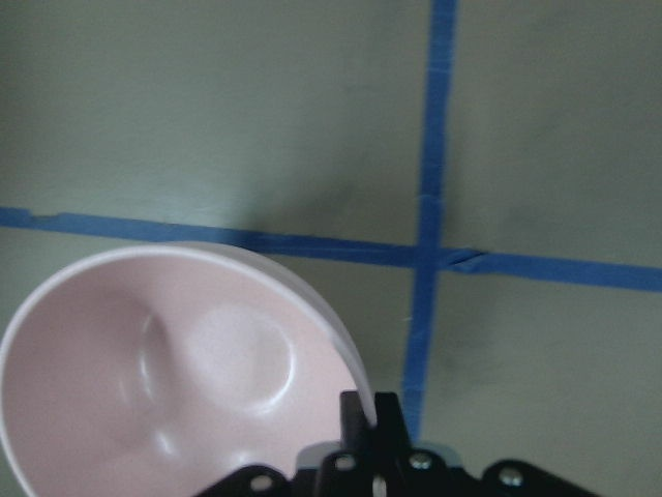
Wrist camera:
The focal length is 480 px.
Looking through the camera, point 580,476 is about 21.2 centimetres away.
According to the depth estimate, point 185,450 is 19.4 centimetres from the camera.
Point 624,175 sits 18.6 centimetres from the camera.
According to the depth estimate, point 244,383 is 20.1 centimetres from the camera.
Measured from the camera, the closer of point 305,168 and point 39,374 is point 39,374.
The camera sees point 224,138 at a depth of 20.8 centimetres.
